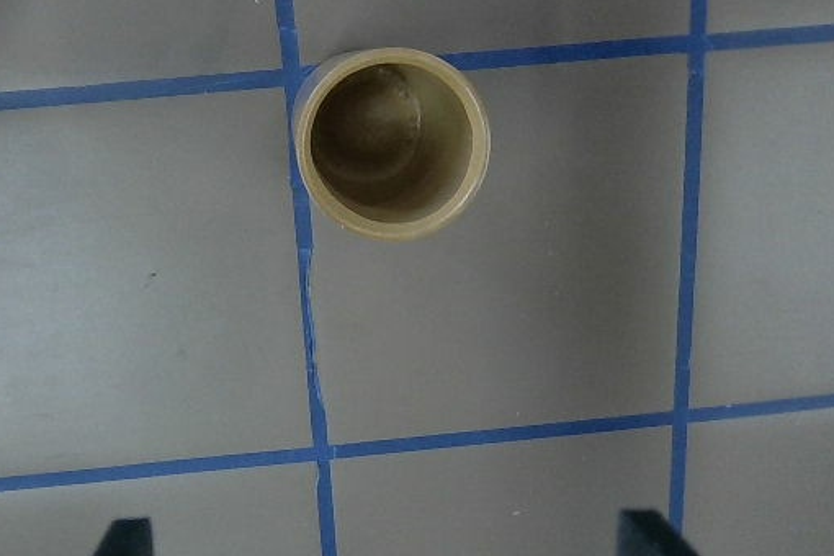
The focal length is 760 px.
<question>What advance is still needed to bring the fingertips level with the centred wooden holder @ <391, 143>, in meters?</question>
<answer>Around 0.284 meters forward.</answer>
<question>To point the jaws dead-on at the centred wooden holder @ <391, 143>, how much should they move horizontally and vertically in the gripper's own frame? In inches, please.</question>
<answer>You'd move 1.0 inches to the right and 3.6 inches up.</answer>
